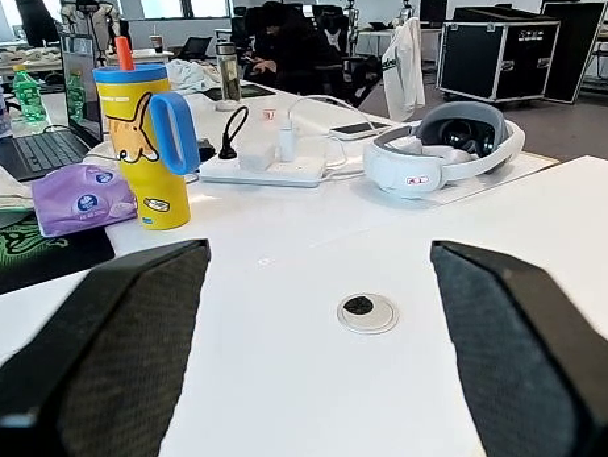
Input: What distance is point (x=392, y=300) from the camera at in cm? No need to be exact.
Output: 39 cm
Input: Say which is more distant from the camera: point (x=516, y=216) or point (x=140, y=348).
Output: point (x=516, y=216)
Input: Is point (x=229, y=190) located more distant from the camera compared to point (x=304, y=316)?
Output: yes
